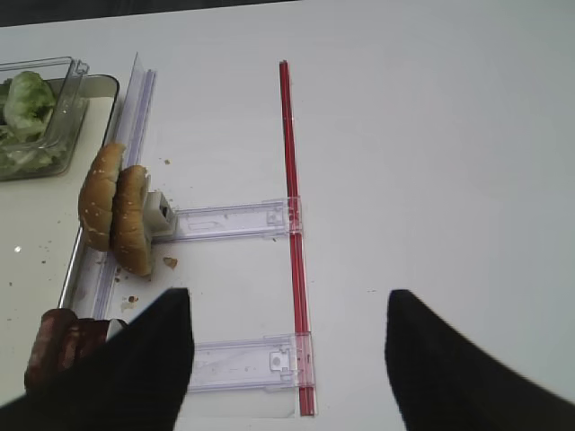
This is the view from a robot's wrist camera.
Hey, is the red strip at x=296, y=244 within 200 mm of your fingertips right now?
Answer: No.
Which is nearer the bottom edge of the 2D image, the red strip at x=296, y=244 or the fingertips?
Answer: The fingertips.
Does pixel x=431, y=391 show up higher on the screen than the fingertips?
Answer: No.
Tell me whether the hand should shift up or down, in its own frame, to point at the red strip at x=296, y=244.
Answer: Down.
